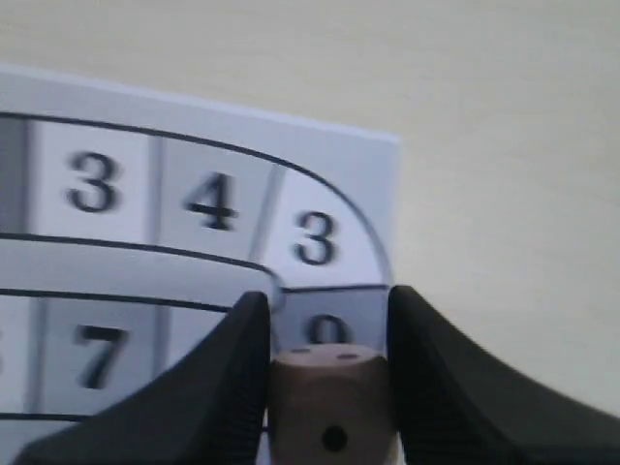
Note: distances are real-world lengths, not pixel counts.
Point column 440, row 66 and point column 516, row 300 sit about 11.5 cm from each other.
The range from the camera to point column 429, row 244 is 21.7 cm.
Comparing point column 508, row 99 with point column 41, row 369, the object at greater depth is point column 508, row 99.
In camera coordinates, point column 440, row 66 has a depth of 22.8 cm.
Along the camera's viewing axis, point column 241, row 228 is 20.2 cm out.
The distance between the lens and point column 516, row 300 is 22.1 cm.
